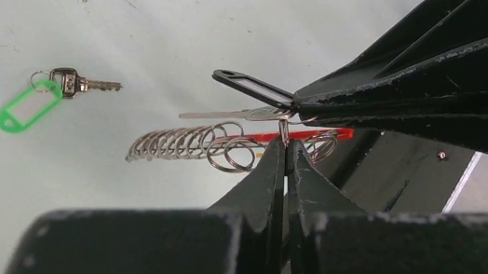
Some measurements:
Operator: Is the green-tagged key @ x=37, y=101 narrow enough for fingers limited to a 0.05 meters opening?
a) Yes b) No
Robot: a)
Operator: Should the green-tagged key @ x=37, y=101 be slid right or left to be centred horizontally, assuming the camera doesn't move?
a) left b) right
Robot: b)
Operator: To be horizontally centred in the wrist-camera photo, does the silver key @ x=74, y=83 need to move right or left?
a) left b) right
Robot: b)
